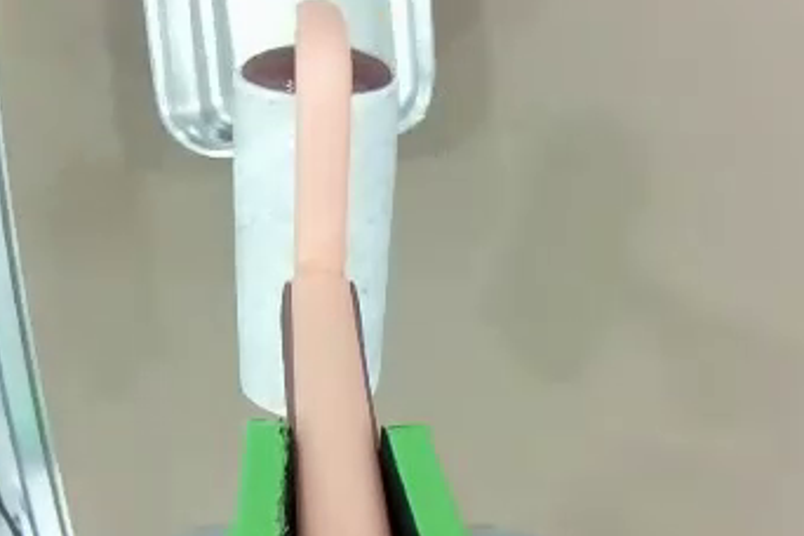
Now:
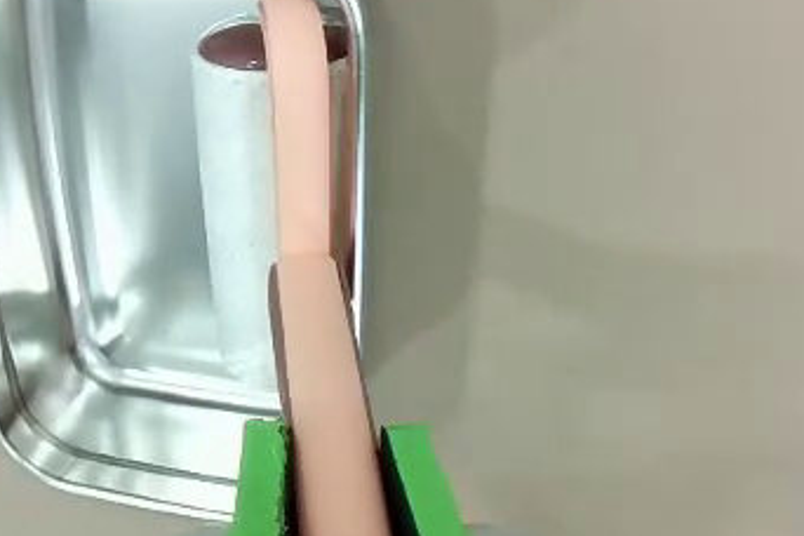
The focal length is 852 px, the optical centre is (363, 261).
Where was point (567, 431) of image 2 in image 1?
[564, 111]
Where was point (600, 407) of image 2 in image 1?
[581, 87]
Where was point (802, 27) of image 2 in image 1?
out of view
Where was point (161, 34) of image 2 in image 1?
out of view
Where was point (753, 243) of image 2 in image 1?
out of view
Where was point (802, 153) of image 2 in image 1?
out of view
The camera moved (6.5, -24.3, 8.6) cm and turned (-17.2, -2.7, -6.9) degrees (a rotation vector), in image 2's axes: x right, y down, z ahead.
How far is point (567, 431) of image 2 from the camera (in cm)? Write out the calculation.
Same point in image 1: (564, 111)
Lens distortion: small
Without the rotation = (564, 111) rotated by (17.2, 2.7, 6.9) degrees = (665, -148)
Parallax in y = -148 - 431 = -579 px
Pixels from centre = -148 - 261 = -409 px
Depth = (focal length × move down - pixels from centre × move ahead) / parallax = (852 × (-24.3) - (-409) × 8.6) / (-579) = (-20703.6 - (-3517.4)) / (-579) = -17186.2 / (-579) = 29.7 cm
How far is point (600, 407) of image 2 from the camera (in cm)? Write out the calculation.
Same point in image 1: (581, 87)
Lens distortion: too large to triangulate
Estimated depth ≈ 28.5 cm
